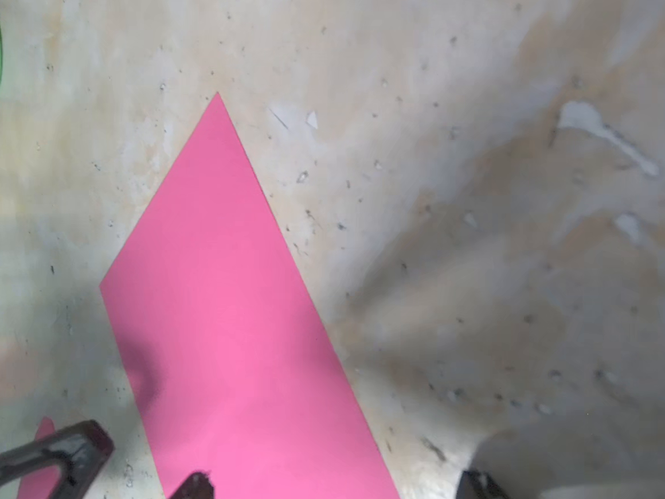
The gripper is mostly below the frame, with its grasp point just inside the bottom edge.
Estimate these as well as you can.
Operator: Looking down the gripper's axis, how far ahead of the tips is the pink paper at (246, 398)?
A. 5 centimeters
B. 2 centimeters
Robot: A. 5 centimeters
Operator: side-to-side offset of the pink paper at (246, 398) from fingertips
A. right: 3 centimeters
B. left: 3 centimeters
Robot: B. left: 3 centimeters
